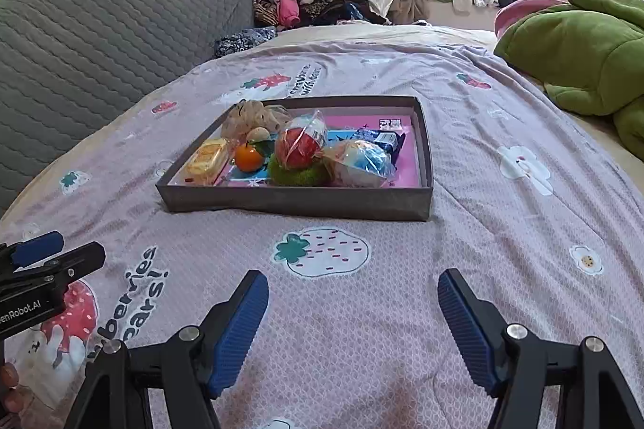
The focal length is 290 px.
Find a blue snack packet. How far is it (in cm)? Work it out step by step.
Pixel: (390, 141)
Edges: (353, 132), (400, 149)
Span in the image = sqrt((400 - 353)^2 + (149 - 132)^2) = 50 px
Real span: about 5.7 cm
Distance from the camera = focal length * real span / span in the image = 290 * 5.7 / 50 = 33.1 cm
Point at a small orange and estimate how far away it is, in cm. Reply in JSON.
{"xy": [248, 160], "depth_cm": 31.8}
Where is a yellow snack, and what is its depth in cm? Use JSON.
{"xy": [209, 160], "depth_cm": 31.4}
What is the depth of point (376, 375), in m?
0.144
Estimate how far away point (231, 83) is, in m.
0.621
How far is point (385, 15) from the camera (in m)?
2.004
